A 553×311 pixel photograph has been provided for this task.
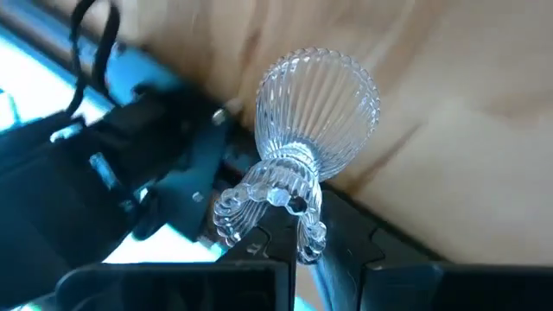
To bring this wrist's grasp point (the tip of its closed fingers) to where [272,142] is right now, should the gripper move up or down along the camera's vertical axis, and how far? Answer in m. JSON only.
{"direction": "up", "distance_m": 0.026}

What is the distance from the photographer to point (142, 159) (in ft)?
0.69

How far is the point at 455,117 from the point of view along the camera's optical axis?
0.17m

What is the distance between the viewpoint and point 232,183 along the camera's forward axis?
0.904 ft

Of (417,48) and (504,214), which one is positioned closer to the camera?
(417,48)

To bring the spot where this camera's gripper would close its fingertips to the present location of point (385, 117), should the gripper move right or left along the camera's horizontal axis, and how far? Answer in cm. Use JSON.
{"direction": "right", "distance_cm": 6.0}

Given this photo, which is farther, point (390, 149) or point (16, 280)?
point (390, 149)

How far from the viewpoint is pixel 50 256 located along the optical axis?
135mm

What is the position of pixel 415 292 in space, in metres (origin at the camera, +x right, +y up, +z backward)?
(0.018, -0.018, -0.037)

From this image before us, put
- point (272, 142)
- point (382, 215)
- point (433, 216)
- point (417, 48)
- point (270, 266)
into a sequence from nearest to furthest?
point (270, 266) < point (272, 142) < point (417, 48) < point (433, 216) < point (382, 215)

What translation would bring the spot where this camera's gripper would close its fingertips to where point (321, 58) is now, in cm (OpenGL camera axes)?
(1.0, 6.6, -2.3)

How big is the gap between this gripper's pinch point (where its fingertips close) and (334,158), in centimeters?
2.9

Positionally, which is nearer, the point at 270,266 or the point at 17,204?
the point at 270,266

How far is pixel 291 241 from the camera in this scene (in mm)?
67

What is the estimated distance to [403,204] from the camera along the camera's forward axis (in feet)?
0.70

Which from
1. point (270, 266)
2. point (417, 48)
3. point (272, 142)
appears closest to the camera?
point (270, 266)

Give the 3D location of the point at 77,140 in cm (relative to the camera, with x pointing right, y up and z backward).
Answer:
(-12.0, 1.0, -16.5)

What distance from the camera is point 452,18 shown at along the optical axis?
5.56 inches

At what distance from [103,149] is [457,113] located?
23.0 cm

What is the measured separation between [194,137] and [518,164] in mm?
235

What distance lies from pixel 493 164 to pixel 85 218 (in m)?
0.24

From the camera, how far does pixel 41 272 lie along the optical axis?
131 mm

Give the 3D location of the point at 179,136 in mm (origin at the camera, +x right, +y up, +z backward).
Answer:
(-86, 19, -241)

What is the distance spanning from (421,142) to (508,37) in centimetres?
7.0

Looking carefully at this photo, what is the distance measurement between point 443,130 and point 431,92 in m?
0.03

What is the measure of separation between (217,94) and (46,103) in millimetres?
276

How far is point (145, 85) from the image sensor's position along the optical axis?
0.796 feet
